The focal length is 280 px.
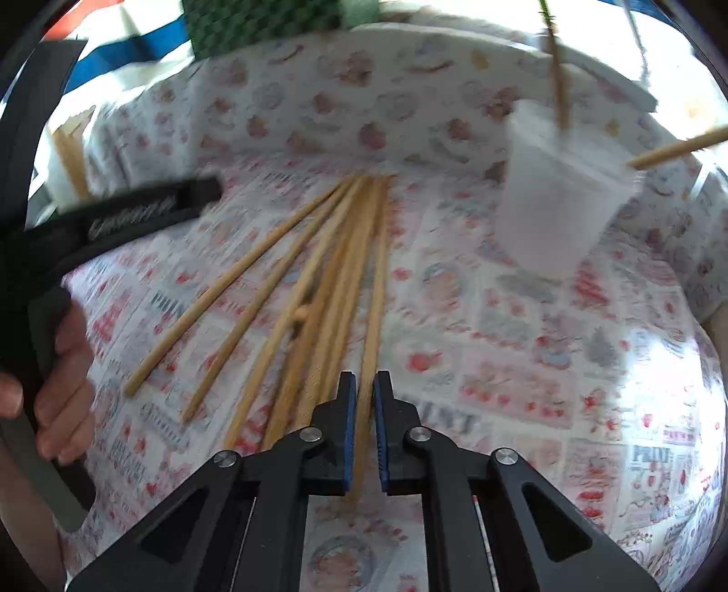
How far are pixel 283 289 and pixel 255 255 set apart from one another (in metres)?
0.039

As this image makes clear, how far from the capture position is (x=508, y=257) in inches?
7.14

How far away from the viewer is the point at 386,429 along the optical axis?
0.272 ft

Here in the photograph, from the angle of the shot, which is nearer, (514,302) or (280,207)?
(514,302)

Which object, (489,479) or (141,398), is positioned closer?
(489,479)

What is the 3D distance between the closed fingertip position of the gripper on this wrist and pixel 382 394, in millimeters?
27

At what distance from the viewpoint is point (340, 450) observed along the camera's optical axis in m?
0.074

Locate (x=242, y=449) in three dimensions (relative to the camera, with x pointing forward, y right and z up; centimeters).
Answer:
(11.5, -5.9, -7.0)

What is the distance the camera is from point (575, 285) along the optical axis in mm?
167

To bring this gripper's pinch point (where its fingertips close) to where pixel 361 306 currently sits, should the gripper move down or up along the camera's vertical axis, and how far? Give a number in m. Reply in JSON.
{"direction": "up", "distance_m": 0.037}

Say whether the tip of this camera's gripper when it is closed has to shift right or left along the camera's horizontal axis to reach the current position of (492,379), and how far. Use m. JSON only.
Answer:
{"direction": "right", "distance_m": 0.067}

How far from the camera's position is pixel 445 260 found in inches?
7.09

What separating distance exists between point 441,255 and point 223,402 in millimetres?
162

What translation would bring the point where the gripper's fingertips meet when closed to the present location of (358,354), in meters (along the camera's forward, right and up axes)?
(0.015, -0.004, 0.012)

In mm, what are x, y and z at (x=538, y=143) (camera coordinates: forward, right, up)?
(107, 91, 86)

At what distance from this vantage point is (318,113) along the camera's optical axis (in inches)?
9.00

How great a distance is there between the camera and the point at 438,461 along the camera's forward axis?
0.214 ft

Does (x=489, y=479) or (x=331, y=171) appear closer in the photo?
(x=489, y=479)

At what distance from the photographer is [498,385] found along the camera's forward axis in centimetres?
13.1

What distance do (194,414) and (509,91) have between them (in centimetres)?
32.1

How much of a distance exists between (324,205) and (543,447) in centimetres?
22.7

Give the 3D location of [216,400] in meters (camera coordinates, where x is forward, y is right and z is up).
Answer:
(0.129, -0.079, -0.050)

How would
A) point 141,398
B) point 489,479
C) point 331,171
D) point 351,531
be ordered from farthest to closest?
1. point 331,171
2. point 141,398
3. point 351,531
4. point 489,479

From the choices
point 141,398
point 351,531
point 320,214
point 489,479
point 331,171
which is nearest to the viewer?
point 489,479

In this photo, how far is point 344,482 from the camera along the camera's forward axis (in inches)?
2.55

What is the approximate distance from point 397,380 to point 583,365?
0.120 meters

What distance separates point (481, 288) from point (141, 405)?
0.746 ft
